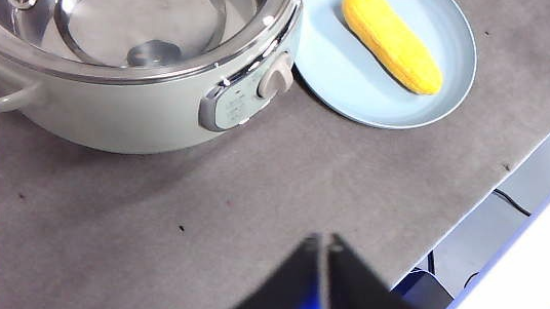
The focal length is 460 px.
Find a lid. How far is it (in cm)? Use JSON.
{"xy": [166, 0], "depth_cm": 41.9}
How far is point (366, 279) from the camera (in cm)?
10.1
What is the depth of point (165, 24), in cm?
41.5
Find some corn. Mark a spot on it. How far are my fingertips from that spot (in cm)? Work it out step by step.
Where the fingertips would meet: pixel (323, 248), depth ≈ 13.3 cm
Corn: pixel (369, 14), depth ≈ 46.0 cm
Forward = object depth - fingertip depth = 46.0 - 13.3 = 32.7 cm
Right of the fingertips ≈ 4.6 cm
Down from the fingertips ≈ -16.5 cm
Total distance = √(forward² + right² + down²) = √(32.7² + 4.6² + (-16.5)²) = 36.9 cm
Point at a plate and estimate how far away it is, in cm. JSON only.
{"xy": [338, 67], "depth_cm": 46.3}
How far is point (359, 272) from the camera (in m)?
0.10
